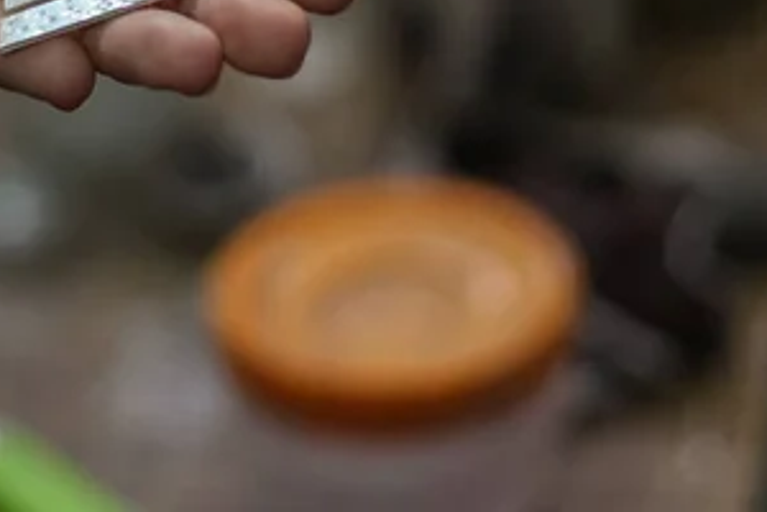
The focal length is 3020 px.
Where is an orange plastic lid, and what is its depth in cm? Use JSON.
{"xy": [395, 303], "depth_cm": 89.5}
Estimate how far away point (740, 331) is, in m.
0.971
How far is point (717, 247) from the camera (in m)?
0.991
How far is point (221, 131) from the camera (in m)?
1.066
